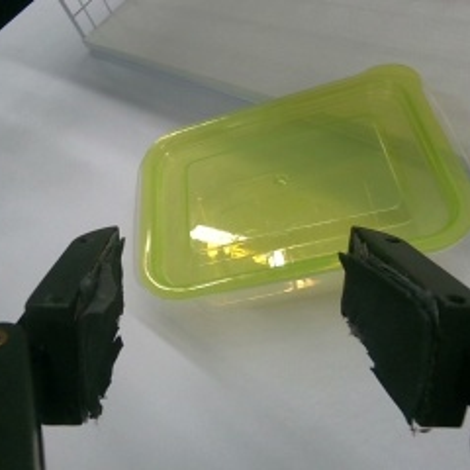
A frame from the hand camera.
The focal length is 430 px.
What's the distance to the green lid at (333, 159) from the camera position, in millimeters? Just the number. 232
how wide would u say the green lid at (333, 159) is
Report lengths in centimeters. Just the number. 15.2
